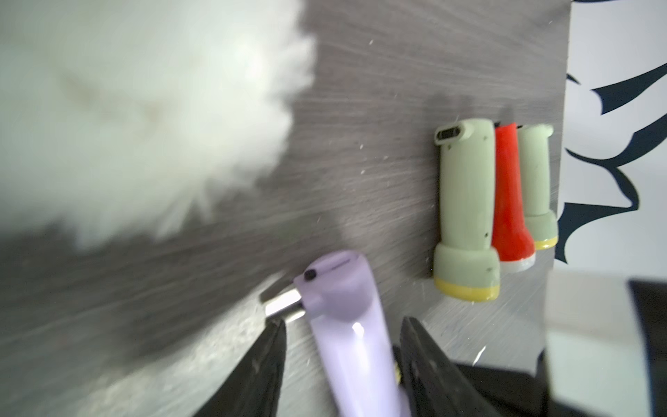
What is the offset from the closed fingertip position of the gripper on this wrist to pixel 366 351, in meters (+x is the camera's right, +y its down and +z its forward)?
(0.012, 0.014, 0.011)

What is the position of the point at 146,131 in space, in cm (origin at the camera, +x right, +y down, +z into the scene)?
(-6.9, -2.3, 8.2)

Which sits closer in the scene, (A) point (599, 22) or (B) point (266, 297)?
(B) point (266, 297)

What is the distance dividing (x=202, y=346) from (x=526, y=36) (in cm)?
39.9

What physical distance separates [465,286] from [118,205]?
18.7 cm

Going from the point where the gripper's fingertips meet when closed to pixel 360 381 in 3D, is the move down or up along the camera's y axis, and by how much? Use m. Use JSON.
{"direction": "down", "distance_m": 0.027}

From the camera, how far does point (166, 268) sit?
9.0 cm

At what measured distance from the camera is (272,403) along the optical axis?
80 millimetres

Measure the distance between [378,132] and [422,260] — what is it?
0.101 metres

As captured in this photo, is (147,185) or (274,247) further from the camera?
(274,247)

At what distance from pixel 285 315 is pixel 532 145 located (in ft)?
0.872

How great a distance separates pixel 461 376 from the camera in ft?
0.217

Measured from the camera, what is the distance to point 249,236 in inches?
4.19

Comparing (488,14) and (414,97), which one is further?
(488,14)

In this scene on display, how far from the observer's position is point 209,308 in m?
0.099

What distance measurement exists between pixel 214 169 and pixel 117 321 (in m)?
0.060

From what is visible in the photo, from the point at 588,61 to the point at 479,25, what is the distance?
368 mm

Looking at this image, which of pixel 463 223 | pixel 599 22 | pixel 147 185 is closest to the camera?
pixel 147 185

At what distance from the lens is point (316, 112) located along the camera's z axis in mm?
121

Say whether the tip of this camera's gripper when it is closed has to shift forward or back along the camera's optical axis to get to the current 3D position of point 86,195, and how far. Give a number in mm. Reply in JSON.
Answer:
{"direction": "back", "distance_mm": 20}

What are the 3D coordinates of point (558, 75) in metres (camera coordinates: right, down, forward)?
(0.329, -0.176, 0.350)

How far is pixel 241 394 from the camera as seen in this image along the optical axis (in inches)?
2.37

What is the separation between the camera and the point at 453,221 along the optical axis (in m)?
0.163

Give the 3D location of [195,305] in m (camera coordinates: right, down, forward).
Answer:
(-0.060, 0.041, 0.096)

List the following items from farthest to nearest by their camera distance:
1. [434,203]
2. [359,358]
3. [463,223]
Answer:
1. [434,203]
2. [463,223]
3. [359,358]

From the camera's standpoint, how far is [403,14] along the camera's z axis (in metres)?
0.151

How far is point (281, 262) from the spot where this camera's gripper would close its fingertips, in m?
0.042
